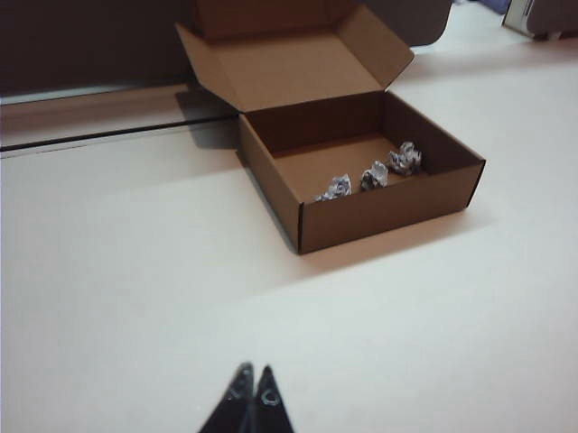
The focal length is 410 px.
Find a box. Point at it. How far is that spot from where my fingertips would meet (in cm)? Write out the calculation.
Where the fingertips would meet: pixel (256, 381), depth ≈ 9.5 cm
Box: pixel (303, 68), depth ≈ 56.1 cm
Forward = object depth - fingertip depth = 56.1 - 9.5 = 46.6 cm
Right of the fingertips ≈ 1.9 cm
Down from the fingertips ≈ -24.2 cm
Straight-line distance = √(forward² + right² + down²) = √(46.6² + 1.9² + (-24.2)²) = 52.5 cm
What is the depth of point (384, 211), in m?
0.405
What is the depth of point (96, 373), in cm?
30.4
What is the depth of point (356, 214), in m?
0.391
